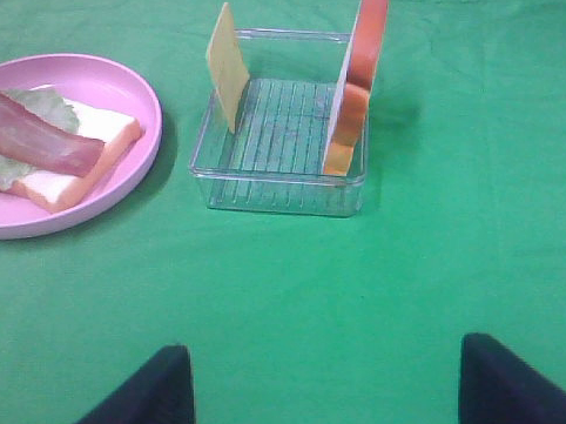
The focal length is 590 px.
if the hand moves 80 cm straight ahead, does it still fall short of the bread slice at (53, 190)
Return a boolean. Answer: false
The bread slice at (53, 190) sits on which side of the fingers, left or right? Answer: left
